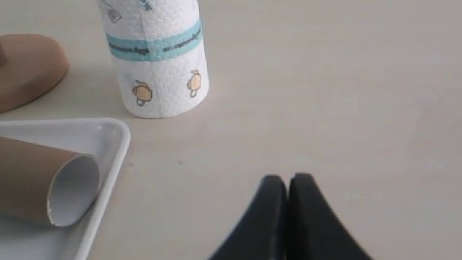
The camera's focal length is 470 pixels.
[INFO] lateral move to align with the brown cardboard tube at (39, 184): 16 cm left
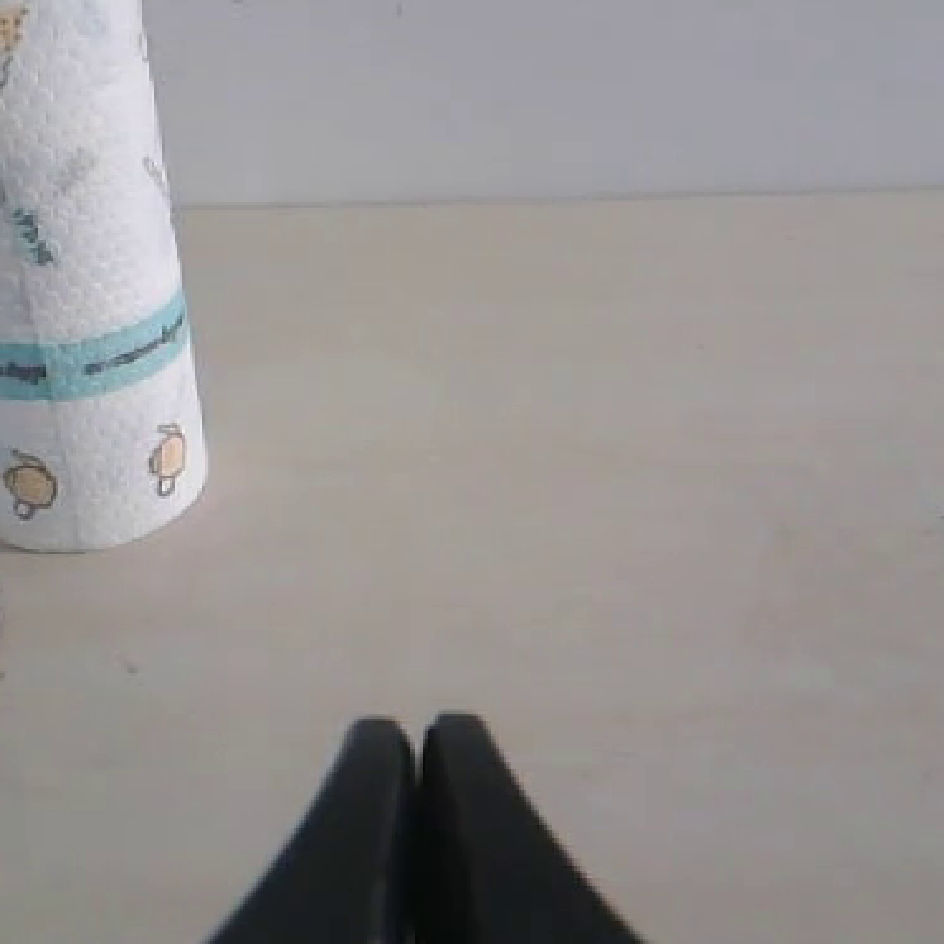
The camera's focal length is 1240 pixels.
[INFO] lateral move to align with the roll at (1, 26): 11 cm left
